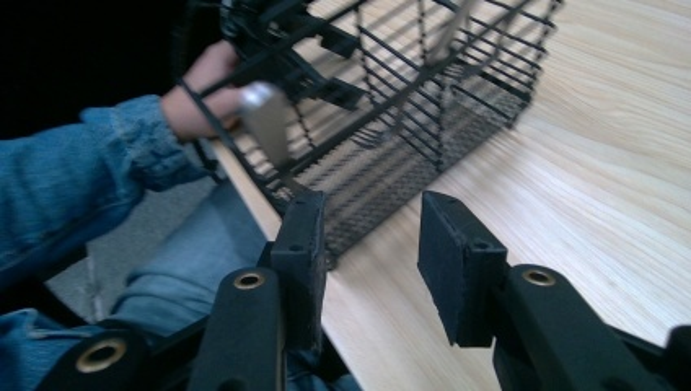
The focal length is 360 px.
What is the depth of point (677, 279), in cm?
20.6
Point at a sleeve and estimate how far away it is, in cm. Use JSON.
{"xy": [80, 170], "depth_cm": 31.7}
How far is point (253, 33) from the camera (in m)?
0.286
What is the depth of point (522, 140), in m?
0.280
